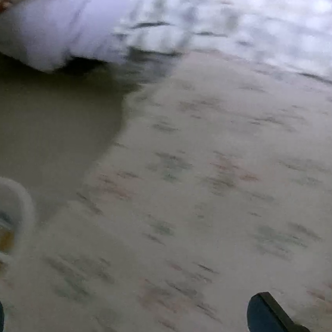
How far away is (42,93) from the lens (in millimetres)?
1079

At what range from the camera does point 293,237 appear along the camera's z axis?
186 millimetres

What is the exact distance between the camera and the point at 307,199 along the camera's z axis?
8.27 inches

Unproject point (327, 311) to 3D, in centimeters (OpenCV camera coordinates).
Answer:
(10.9, 8.7, 14.2)

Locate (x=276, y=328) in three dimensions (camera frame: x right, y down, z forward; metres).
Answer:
(0.038, 0.051, 0.075)

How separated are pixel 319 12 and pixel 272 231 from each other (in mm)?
296

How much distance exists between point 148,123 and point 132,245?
0.481 feet

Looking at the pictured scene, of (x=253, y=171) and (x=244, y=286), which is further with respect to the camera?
(x=253, y=171)

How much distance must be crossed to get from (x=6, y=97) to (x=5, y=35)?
0.990 feet

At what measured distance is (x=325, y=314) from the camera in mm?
141

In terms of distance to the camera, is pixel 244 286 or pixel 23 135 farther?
pixel 23 135

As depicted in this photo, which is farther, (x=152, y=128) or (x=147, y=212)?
(x=152, y=128)

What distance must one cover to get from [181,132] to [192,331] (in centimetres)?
18.7

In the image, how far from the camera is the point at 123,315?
0.152 meters

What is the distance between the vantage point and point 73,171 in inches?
27.72

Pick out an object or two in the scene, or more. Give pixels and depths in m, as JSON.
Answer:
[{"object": "floral mat", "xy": [204, 219], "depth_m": 0.203}]

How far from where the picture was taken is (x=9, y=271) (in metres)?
0.175

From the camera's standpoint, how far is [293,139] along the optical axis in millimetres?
264
